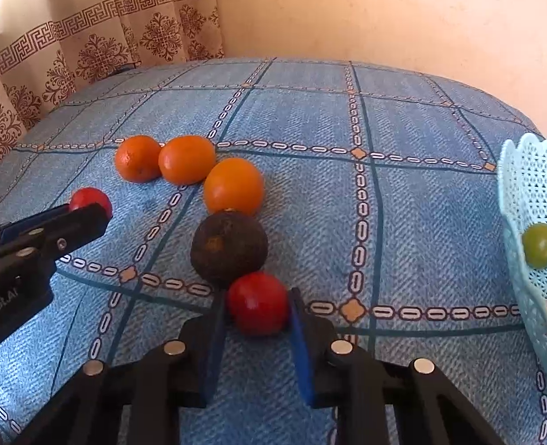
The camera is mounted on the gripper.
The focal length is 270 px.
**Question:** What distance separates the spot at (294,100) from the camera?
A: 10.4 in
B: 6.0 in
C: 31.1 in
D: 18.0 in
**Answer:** A

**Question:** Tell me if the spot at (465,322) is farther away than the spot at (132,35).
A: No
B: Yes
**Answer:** A

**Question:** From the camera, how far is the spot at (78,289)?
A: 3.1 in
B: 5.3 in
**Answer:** B

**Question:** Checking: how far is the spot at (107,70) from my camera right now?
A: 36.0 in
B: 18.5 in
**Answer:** B

